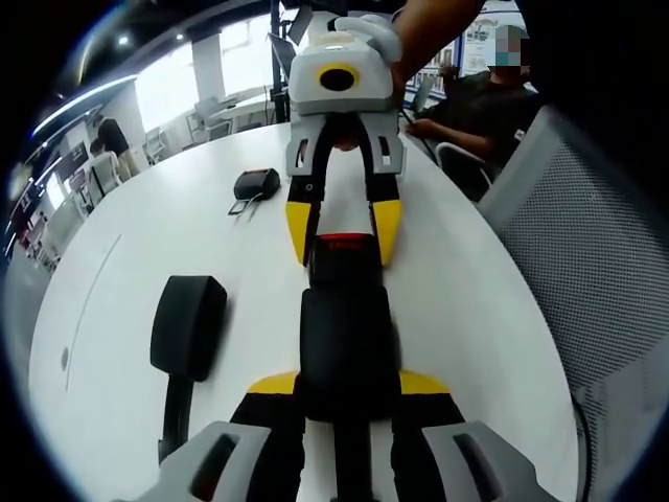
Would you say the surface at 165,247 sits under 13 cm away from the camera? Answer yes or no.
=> No.
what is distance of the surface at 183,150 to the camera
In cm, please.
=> 298 cm.
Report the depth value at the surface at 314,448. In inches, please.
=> 4 in.
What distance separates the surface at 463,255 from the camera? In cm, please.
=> 18 cm.
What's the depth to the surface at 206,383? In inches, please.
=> 4 in.
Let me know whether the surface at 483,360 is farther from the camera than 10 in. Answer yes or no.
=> No.
